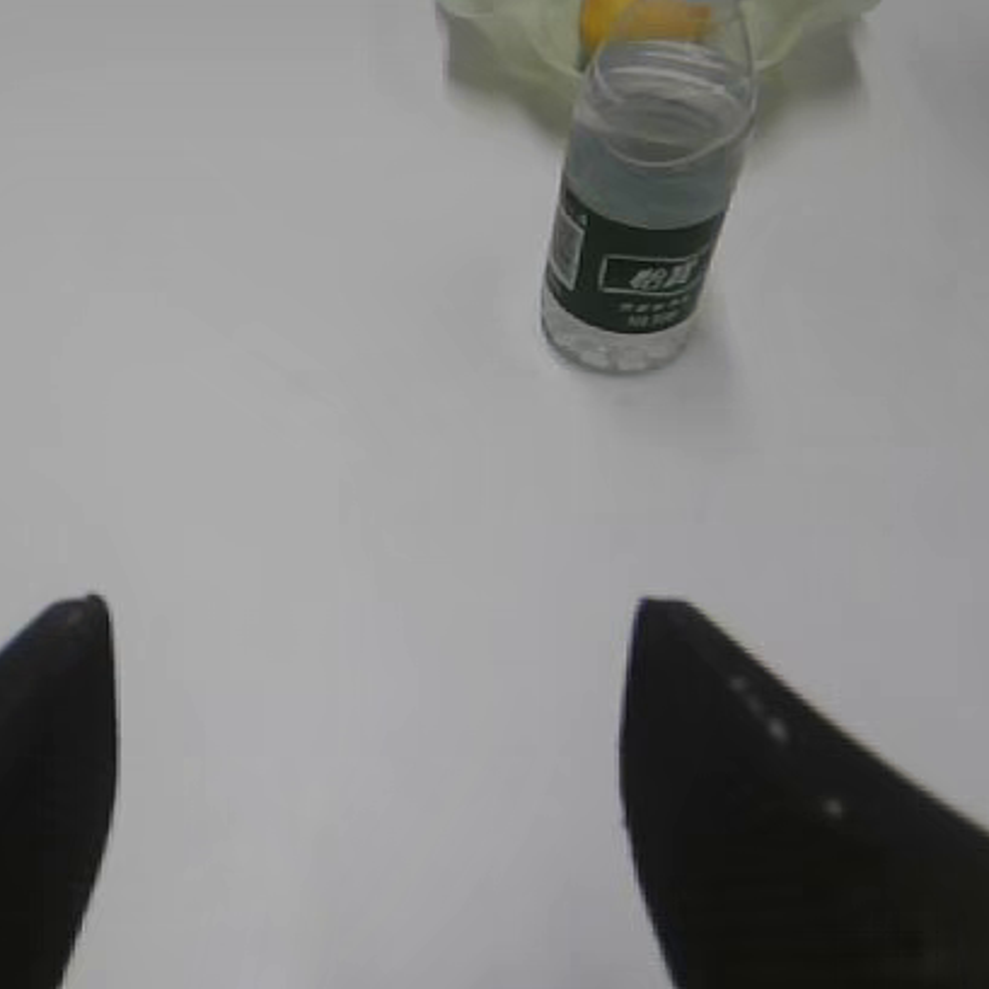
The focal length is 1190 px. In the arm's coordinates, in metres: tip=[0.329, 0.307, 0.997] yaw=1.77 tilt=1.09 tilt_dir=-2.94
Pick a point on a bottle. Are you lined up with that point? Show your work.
Bottle: at (644, 192)
Going straight down, the gripper lands: below the picture
Offset right in the picture ≈ 0.093 m
Offset up in the picture ≈ 0.243 m
Picture right, in the arm's axes = (cos(yaw), sin(yaw)) = (cos(1.77), sin(1.77)) = (-0.198, 0.980)
Picture up, in the arm's axes = (-sin(yaw), cos(yaw)) = (-0.980, -0.198)
Move = offset right · picture right + offset up · picture up = 0.093 · (-0.198, 0.980) + 0.243 · (-0.980, -0.198) = (-0.257, 0.043) m
Goal = tip + move = (0.329, 0.307) + (-0.257, 0.043) = (0.072, 0.350) m
Distance to move = √((-0.257)² + 0.043²) = 0.261 m
Lined up (within 0.02 m)? 0.261 ≥ 0.02, so no
